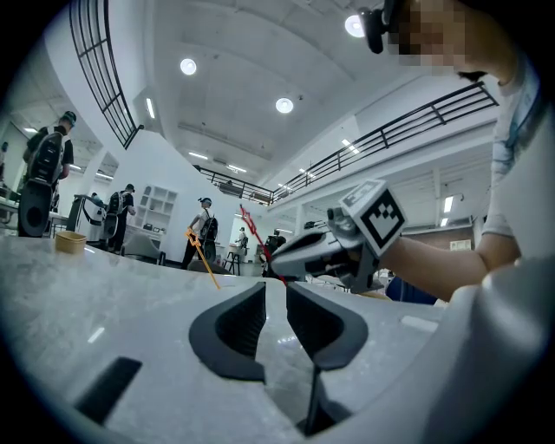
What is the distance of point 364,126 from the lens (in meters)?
2.765

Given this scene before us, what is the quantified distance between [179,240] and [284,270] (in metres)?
3.789

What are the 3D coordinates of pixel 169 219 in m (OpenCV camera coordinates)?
(-2.776, 0.036, 2.798)

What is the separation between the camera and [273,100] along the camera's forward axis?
3.395 metres

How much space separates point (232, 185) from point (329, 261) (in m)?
5.929

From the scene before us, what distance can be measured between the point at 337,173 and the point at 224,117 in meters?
4.597

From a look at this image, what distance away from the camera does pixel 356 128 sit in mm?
3375

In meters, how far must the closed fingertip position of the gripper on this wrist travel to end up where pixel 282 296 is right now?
0.471

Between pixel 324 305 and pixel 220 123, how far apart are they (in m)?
6.193

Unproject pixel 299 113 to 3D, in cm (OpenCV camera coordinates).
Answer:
(73.8, -359.5, 372.8)

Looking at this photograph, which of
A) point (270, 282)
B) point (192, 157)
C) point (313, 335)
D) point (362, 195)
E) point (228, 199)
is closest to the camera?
point (313, 335)

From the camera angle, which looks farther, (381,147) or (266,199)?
(266,199)

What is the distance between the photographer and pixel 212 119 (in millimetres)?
4097

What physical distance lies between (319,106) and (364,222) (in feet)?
16.481

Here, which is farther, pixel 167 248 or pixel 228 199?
pixel 228 199

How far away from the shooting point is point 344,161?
3.185m

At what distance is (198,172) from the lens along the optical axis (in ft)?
11.146

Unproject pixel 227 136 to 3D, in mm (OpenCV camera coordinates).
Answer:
(-2173, -3547, 4925)

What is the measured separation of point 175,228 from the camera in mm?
2875

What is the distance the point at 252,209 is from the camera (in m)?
5.563

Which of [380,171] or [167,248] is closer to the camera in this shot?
[380,171]

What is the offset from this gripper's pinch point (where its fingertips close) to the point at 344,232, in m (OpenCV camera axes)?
(0.077, -0.035, 0.045)

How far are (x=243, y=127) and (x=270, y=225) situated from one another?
4.324m

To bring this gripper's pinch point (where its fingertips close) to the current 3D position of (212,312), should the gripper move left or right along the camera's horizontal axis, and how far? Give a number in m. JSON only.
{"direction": "left", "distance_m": 0.041}

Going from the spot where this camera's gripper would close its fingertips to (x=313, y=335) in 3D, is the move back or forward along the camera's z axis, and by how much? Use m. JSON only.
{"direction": "back", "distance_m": 0.044}

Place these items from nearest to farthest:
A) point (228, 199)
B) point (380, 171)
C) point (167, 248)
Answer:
point (380, 171)
point (167, 248)
point (228, 199)

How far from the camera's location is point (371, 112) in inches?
100.54
